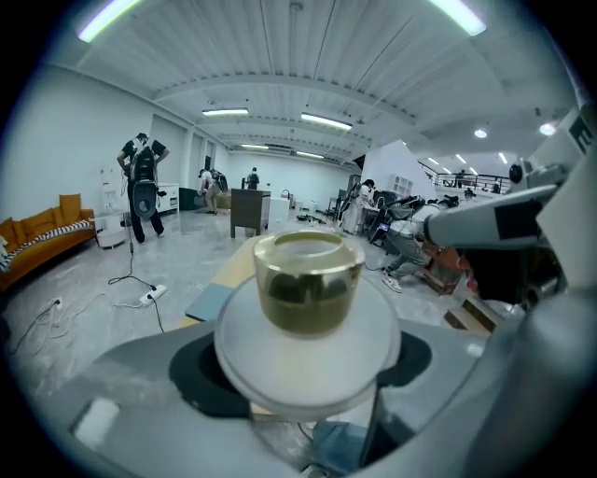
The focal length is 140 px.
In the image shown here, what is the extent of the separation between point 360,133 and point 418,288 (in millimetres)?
3885

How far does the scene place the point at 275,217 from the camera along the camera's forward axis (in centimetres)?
343.4

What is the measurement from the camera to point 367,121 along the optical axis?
2.453m

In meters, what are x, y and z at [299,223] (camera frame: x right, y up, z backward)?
(-0.045, 0.486, -3.587)

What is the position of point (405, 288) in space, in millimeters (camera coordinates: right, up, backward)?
(1200, -538, -1377)

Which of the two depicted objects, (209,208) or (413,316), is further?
(209,208)

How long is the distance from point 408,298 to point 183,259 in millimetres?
2411

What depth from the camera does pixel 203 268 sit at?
118.2 centimetres

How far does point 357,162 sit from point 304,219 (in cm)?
308.4

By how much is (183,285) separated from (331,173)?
5.551 m

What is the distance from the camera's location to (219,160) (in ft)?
15.501

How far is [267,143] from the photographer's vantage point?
4.564 m

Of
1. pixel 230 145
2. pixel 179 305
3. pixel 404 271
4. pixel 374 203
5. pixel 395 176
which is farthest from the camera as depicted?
pixel 230 145

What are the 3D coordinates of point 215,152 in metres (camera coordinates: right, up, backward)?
(-3.313, 3.483, -4.419)

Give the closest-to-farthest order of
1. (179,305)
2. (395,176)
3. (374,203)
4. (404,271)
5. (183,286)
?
(179,305) → (183,286) → (404,271) → (374,203) → (395,176)

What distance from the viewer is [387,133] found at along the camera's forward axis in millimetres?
2611

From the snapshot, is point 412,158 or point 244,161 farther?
point 244,161

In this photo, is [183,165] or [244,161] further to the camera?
[244,161]

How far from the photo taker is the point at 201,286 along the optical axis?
3.162 ft

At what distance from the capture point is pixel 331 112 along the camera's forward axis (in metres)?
2.448

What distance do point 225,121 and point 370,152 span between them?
429.8cm

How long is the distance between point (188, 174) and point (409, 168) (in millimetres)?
7351

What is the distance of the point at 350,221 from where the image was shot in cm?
341.4
